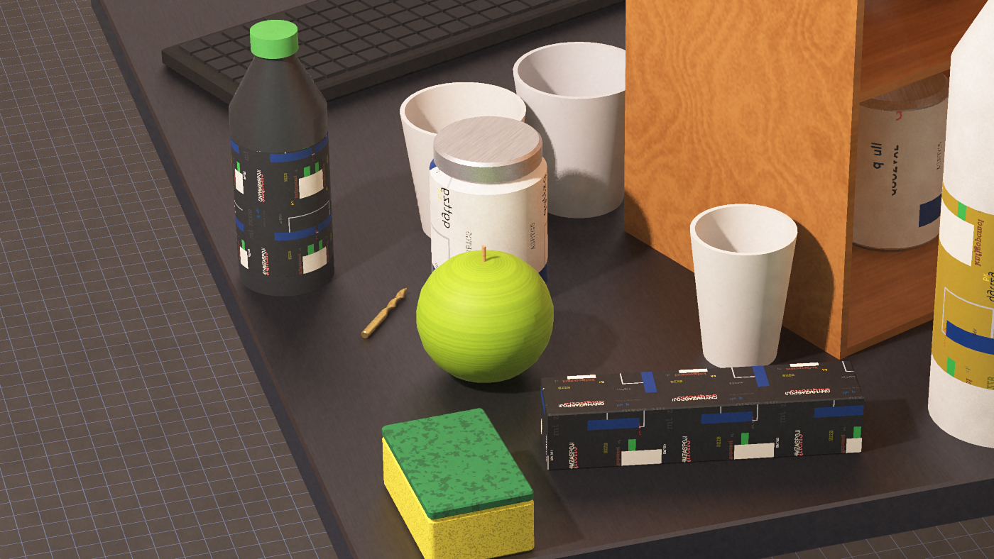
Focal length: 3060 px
Question: distance camera the jar at pixel x=489, y=191
Reply in plain English.
Answer: Roughly 1.91 m.

Question: How far does the bottle at pixel x=280, y=169 lie from the point of view of this shot? Reply in plain English.
Answer: The depth is 1.93 m.

Question: Camera distance of the cup at pixel x=742, y=281? Reply in plain English.
Answer: 1.85 m from the camera.

